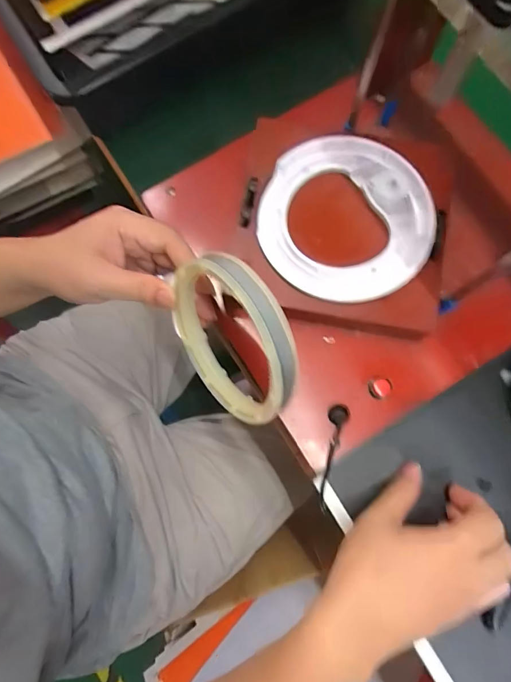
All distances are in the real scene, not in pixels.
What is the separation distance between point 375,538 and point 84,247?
0.311 meters

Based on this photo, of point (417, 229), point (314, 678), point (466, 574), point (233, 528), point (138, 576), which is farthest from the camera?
point (233, 528)

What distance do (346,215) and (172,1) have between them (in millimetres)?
247

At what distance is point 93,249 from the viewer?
12.42 inches

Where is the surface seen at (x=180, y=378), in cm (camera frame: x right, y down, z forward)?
(-11.9, 6.0, 62.3)

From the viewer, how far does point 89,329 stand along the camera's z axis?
54.3cm

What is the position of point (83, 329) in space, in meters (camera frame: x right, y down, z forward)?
(-0.235, -0.015, 0.542)

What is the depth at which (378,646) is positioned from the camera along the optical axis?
259 mm

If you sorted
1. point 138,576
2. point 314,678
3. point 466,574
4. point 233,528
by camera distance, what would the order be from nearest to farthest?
point 314,678, point 466,574, point 138,576, point 233,528

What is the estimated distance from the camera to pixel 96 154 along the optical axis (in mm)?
578

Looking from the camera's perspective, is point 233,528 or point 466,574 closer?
point 466,574

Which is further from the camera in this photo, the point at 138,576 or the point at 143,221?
the point at 138,576

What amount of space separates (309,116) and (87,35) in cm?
20.0

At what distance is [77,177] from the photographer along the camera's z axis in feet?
1.888

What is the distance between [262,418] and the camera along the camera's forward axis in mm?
280

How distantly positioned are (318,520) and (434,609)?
1.779 ft

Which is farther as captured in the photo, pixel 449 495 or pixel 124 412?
pixel 124 412

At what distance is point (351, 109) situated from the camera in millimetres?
349

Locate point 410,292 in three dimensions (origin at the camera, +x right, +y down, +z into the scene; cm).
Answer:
(11.5, -3.5, 30.3)

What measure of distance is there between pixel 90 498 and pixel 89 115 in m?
0.364

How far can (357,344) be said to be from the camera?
0.329m

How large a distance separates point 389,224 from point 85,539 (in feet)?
1.277

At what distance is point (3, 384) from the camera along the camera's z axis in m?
0.468
